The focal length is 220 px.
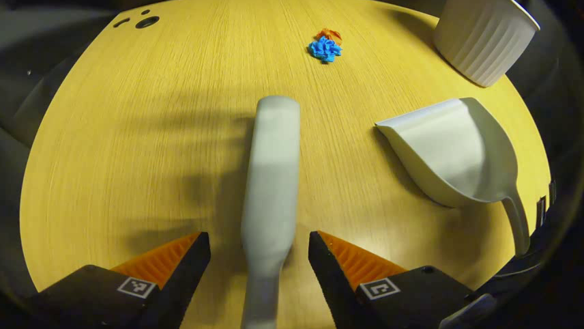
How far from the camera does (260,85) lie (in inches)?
9.57

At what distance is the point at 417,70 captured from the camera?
0.296 metres

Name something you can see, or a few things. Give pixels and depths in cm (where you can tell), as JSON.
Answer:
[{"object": "wooden desktop", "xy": [147, 147], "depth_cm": 19.4}, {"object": "small broom", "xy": [267, 196]}, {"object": "dustpan", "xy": [451, 151]}, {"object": "garbage bin", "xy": [482, 35]}]

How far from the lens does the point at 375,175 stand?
0.724 ft

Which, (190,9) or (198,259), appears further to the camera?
(190,9)

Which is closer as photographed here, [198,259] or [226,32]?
[198,259]

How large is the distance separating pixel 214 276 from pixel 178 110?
0.661ft

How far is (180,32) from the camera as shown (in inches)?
10.58

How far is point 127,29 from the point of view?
0.876 ft

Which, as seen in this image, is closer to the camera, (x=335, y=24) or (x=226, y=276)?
(x=226, y=276)

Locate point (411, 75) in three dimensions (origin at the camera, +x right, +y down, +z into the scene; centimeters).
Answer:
(20.1, -15.2, 28.9)

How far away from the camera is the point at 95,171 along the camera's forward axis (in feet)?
0.566

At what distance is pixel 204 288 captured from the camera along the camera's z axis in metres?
0.156

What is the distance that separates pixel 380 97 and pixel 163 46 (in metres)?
0.340

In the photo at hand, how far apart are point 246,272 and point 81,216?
0.195 metres

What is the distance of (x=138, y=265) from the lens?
0.084 metres

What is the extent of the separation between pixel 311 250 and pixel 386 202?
106mm

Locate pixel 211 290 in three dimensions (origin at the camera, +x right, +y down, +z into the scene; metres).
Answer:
(-0.064, 0.131, 0.156)
